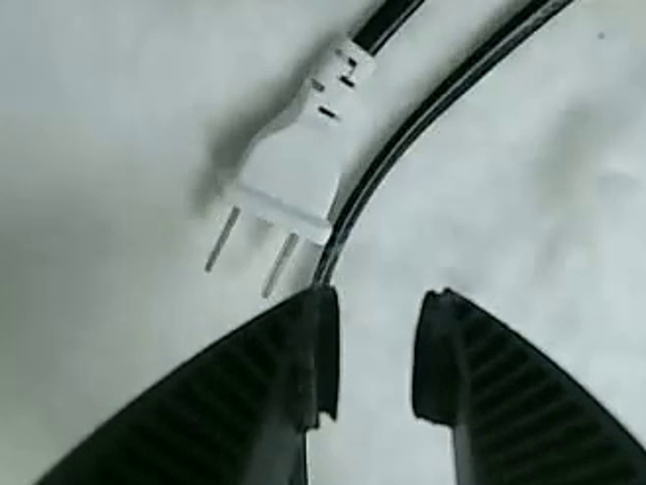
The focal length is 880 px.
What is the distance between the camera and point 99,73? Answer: 0.175 metres
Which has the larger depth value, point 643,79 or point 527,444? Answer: point 643,79
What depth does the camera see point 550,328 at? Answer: 0.190 metres
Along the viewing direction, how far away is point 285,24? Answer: 0.168 metres
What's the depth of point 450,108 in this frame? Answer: 0.172 metres
